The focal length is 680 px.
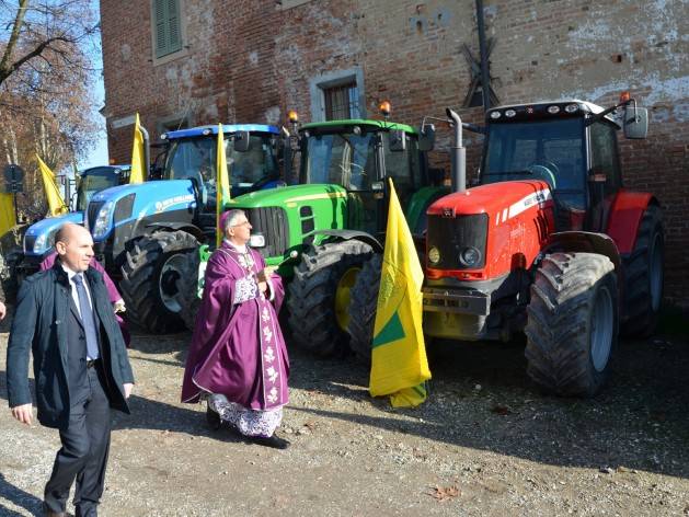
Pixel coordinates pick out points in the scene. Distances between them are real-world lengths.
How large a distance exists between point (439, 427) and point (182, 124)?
11.8 m

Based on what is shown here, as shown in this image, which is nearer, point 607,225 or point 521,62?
point 607,225

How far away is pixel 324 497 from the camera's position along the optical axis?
3.85m

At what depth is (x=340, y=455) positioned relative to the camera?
4.47 meters

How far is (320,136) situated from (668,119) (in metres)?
4.29

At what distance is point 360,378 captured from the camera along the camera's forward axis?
6067 mm

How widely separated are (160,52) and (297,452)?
12892 mm

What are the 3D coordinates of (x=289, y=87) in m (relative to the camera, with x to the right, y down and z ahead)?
(-1.01, -3.16, 12.48)

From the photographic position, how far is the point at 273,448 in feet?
15.2

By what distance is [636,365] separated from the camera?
20.7ft

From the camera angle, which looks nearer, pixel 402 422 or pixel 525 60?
pixel 402 422

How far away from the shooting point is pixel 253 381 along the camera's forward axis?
4.66 metres

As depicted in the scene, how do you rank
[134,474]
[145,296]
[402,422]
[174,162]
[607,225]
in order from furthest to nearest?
[174,162], [145,296], [607,225], [402,422], [134,474]

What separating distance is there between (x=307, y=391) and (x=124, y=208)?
387 cm

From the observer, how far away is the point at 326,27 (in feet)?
38.5

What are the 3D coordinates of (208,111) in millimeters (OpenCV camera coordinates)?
(-2846, -3087, 14193)

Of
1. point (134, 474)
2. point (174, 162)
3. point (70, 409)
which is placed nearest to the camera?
point (70, 409)

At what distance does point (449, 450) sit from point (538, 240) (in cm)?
215

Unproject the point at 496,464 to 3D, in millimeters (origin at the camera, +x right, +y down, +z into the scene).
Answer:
(959, 1300, 4266)

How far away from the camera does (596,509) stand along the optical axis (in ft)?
12.0

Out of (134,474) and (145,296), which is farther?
(145,296)

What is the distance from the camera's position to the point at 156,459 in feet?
14.7

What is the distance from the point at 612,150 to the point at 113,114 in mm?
13512
